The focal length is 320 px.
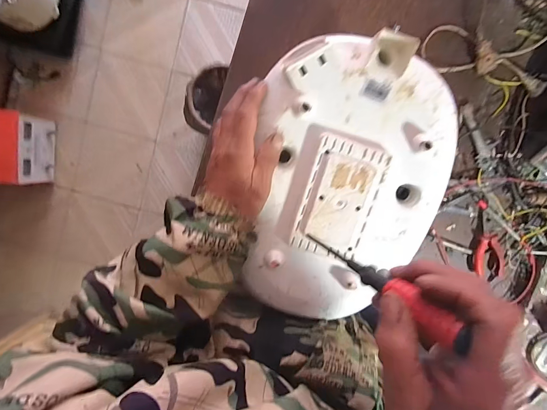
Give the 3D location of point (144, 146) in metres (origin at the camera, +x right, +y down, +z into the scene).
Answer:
(-0.511, -0.232, 1.264)

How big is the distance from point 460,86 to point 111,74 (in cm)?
118.2

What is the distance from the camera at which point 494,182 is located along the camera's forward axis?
0.56m

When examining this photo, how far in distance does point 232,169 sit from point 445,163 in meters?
0.24

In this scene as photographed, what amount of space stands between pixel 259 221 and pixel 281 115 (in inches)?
4.86

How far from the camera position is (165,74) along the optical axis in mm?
1225

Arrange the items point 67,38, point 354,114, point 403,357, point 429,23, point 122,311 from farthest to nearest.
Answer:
point 67,38
point 429,23
point 354,114
point 122,311
point 403,357

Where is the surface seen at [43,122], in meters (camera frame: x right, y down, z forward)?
(-0.821, -0.293, 1.138)

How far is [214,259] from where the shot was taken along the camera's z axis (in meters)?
0.33

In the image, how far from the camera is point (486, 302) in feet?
0.52

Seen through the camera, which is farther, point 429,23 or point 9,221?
point 9,221

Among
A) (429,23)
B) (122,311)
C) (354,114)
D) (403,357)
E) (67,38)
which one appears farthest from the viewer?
(67,38)

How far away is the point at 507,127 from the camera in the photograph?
55.4 cm

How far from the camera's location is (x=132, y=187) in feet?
4.18

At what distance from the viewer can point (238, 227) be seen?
0.33 metres

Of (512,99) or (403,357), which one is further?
(512,99)

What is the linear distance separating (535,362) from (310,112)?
2.072ft

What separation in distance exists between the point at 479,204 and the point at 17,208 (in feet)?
4.97

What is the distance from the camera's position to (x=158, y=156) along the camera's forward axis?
1276 mm

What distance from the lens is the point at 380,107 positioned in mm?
342

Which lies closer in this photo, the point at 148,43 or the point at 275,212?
the point at 275,212

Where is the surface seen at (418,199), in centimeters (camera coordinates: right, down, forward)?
(16.6, -0.6, 36.6)

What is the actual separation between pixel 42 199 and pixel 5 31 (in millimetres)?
591
